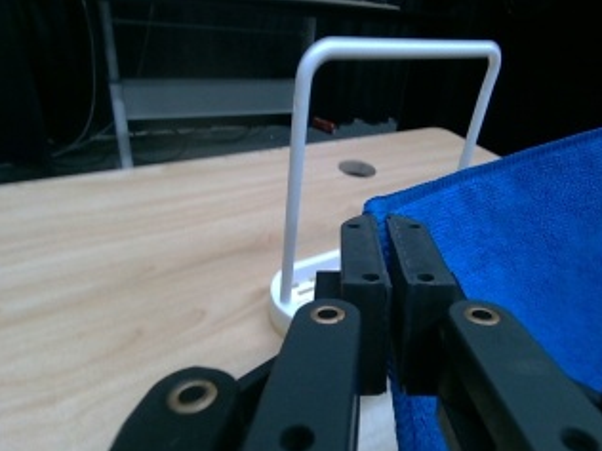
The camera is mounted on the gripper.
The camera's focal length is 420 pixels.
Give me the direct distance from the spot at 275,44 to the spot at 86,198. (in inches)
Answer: Around 72.7 inches, point to point.
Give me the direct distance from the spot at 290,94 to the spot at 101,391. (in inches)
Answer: Around 67.4 inches, point to point.
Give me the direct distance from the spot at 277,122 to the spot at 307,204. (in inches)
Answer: Around 77.1 inches, point to point.
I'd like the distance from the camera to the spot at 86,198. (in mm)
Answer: Approximately 414 millimetres.
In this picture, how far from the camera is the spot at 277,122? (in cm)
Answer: Roughly 232.1 centimetres from the viewpoint.
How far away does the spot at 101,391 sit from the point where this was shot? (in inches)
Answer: 9.8 inches.
